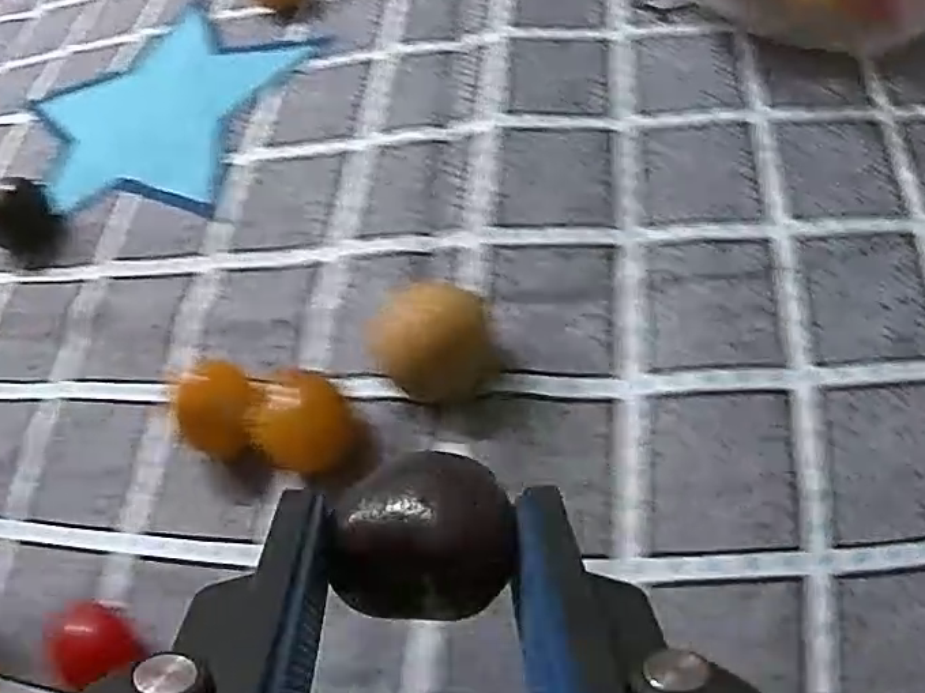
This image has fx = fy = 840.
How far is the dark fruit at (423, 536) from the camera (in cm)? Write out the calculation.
True span ≈ 2.4 cm
Endpoints: (423, 452), (423, 618)
Apparent span = 618 − 452 = 166 px
Distance = focal length × true span ÷ apparent span = 840 × 2.4 ÷ 166 = 12.1 cm
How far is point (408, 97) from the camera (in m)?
0.26
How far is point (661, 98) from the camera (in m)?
0.23
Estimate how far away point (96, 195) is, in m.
0.27
